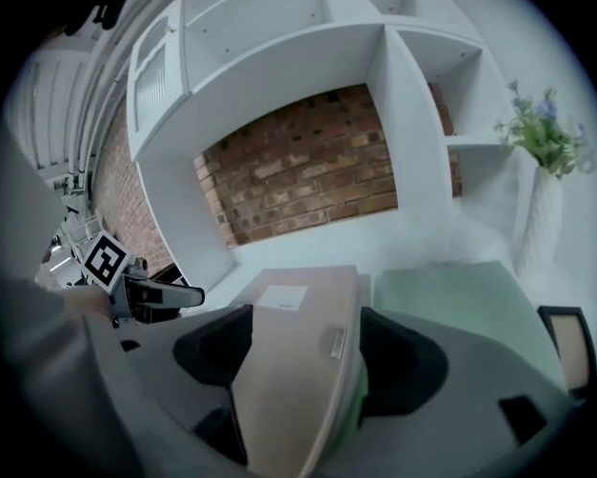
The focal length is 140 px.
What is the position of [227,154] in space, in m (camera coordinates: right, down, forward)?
(-0.299, -0.349, 0.513)

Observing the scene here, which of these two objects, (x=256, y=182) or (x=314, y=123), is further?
(x=256, y=182)

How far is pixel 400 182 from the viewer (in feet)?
1.106

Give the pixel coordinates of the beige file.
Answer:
(284, 383)

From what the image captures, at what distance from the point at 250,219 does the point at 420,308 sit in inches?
24.42

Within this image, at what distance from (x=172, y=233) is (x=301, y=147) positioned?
20.58 inches

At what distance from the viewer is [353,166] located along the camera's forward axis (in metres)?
0.446

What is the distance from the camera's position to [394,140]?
0.284 m

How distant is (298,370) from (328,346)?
0.044 m

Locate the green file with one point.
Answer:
[452,299]

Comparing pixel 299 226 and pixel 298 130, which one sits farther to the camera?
pixel 299 226

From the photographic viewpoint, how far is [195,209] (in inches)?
18.98

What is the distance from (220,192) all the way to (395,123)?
68.0 centimetres

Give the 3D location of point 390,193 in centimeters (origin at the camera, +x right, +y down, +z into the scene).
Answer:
(33.3, -16.4, 45.1)

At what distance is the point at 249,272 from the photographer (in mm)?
517

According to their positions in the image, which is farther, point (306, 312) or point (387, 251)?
point (387, 251)

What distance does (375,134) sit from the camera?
0.386 meters

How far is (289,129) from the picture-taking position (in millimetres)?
437

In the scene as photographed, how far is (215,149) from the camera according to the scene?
513 mm
